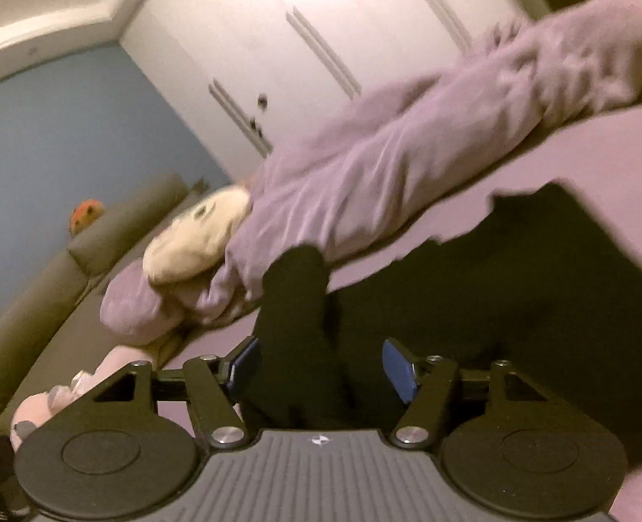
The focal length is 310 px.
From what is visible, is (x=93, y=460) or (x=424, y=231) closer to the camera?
(x=93, y=460)

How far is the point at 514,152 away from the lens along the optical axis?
41.6 centimetres

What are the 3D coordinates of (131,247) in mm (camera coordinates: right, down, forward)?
(-928, -73, 1333)

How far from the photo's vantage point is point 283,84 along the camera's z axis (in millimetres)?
1897

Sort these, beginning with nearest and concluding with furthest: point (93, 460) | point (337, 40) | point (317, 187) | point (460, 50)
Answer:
1. point (93, 460)
2. point (317, 187)
3. point (460, 50)
4. point (337, 40)

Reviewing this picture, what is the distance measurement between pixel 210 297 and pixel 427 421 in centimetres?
65.2

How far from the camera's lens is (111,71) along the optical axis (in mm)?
1713

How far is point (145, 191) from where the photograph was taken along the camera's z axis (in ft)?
4.84

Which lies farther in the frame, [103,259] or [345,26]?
[345,26]

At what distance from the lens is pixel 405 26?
1.45 metres

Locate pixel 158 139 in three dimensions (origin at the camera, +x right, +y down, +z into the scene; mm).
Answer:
(-1195, -904, 1957)

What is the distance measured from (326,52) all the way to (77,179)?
1.73 meters

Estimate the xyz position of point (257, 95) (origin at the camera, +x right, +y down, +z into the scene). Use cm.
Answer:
(-45.1, -118.4, 198.5)

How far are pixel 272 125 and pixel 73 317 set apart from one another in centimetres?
177.9

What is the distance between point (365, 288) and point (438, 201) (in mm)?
206

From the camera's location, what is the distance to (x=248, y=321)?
2.004ft

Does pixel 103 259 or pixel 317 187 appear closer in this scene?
pixel 317 187

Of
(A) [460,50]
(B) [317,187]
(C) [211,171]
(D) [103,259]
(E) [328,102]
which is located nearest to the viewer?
(B) [317,187]

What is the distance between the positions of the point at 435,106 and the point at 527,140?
16.9cm

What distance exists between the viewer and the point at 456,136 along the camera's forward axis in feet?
1.36

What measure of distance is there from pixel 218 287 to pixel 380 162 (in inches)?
16.39

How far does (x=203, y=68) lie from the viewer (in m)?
1.92

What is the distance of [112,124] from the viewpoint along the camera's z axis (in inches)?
65.65
